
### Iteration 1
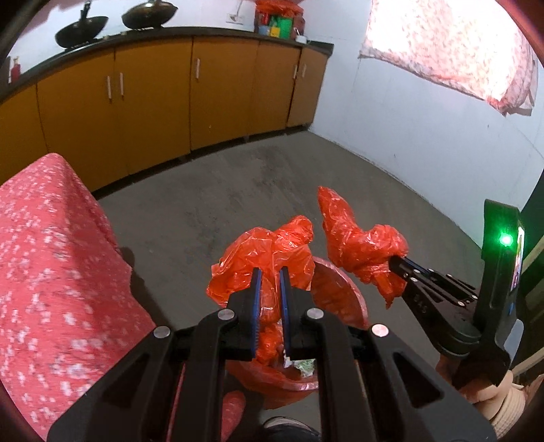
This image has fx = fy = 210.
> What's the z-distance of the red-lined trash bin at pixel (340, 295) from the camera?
About 16.9 in
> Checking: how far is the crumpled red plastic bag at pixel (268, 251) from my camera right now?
About 5.2 in
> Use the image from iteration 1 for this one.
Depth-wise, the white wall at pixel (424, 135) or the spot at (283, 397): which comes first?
The spot at (283, 397)
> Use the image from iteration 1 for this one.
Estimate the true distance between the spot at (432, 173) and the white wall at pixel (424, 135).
About 11.2 in

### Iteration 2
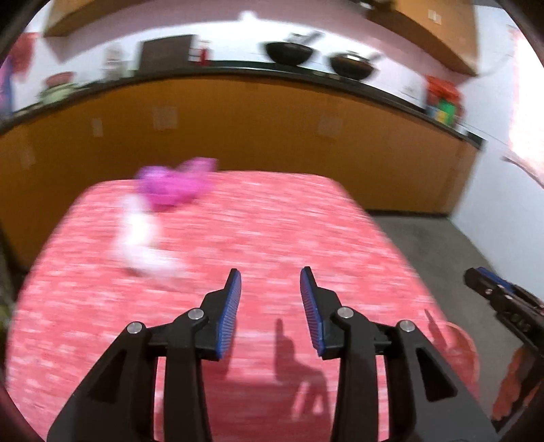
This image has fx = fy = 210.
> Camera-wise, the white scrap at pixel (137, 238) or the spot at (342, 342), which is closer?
The spot at (342, 342)
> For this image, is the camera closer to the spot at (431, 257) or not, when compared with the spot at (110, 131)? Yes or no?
No
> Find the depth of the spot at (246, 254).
About 9.9 in
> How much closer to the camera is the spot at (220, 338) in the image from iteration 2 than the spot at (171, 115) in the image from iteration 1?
31.9 in
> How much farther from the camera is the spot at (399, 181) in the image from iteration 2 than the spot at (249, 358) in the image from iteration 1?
43.5 in
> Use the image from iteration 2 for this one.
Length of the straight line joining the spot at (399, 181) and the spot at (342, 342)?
About 55.2 in
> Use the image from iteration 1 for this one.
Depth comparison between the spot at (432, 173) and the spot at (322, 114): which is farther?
The spot at (322, 114)
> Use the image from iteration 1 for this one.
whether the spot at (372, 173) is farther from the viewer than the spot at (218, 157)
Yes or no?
Yes
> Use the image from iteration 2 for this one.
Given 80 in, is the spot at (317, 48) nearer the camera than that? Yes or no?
Yes
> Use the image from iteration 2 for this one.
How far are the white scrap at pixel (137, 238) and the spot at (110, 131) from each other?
About 38.5 in
